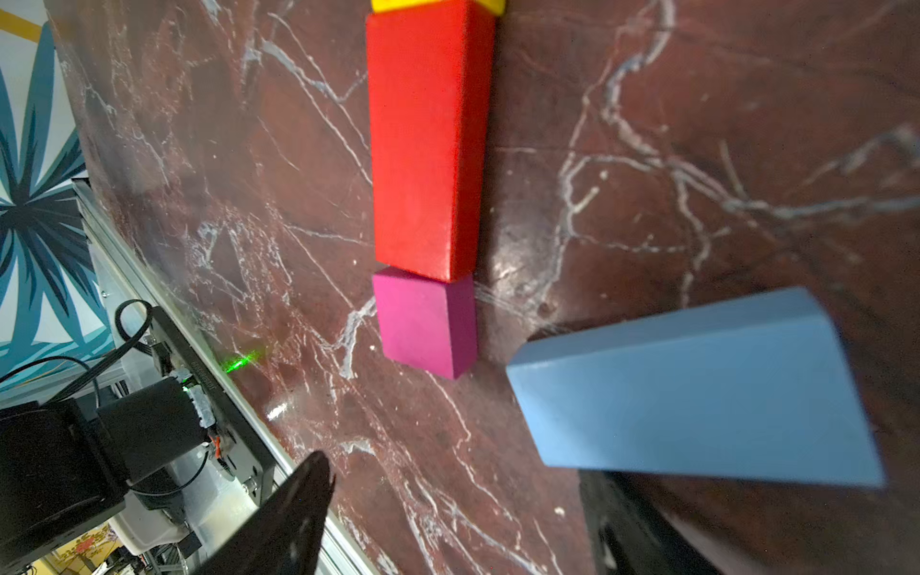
### Tool tip moves 2 inches along its heading. Still short of the magenta cube afterwards?
no

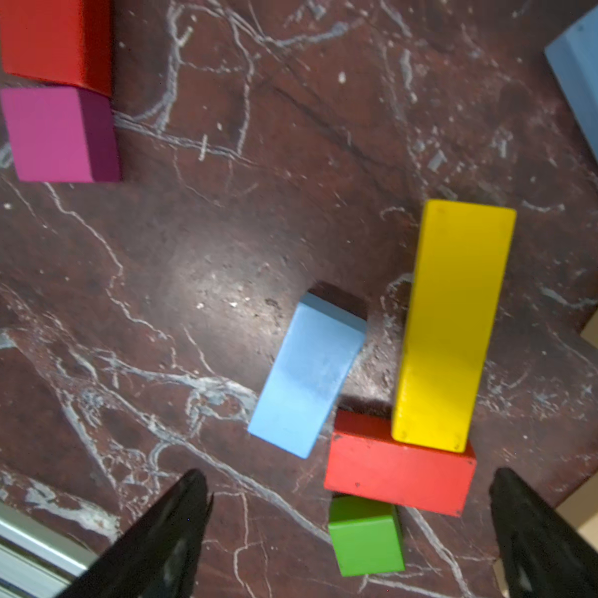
### Tool tip moves 3 inches along its heading. Still short of the light-blue block afterwards?
no

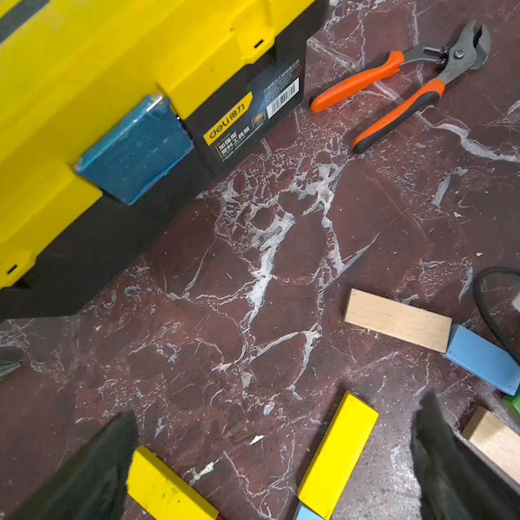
### Tool tip moves 20 inches along its heading. Still short of the big pliers at pixel [430, 92] afterwards?
no

